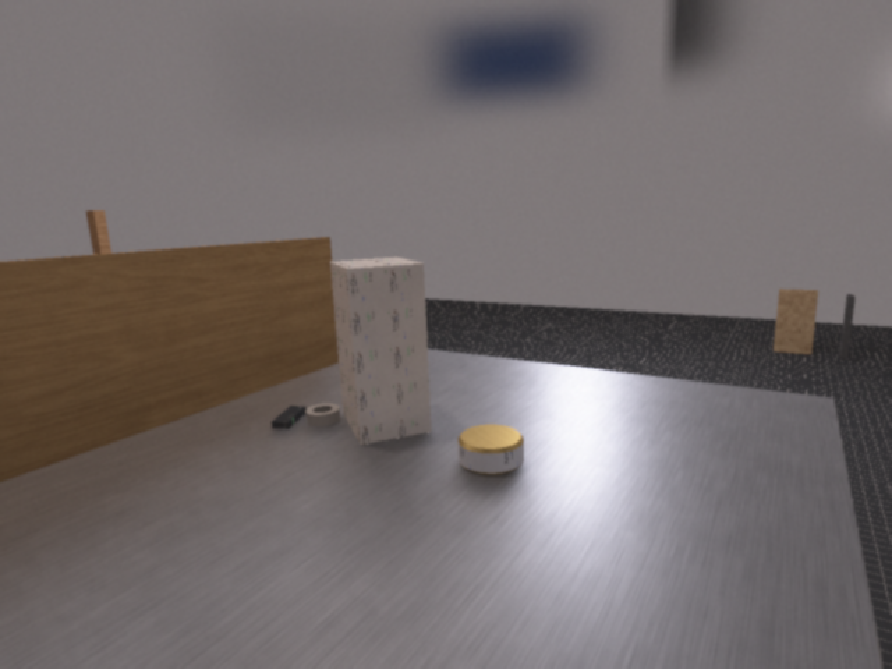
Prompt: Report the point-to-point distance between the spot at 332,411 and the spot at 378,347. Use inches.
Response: approximately 6.6 inches

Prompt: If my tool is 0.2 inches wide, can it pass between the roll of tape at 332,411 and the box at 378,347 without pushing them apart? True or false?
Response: true

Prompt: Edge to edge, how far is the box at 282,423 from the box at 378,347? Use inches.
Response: approximately 2.5 inches

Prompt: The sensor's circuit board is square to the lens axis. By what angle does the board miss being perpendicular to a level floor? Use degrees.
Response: approximately 13 degrees

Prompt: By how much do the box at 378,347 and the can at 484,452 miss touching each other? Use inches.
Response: approximately 3.4 inches

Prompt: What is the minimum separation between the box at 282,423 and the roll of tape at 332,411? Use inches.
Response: approximately 0.6 inches

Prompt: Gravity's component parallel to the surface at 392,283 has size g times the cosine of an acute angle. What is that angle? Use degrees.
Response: approximately 0 degrees

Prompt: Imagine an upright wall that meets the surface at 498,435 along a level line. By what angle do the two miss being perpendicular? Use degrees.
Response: approximately 0 degrees

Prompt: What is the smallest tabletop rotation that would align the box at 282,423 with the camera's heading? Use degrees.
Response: approximately 8 degrees

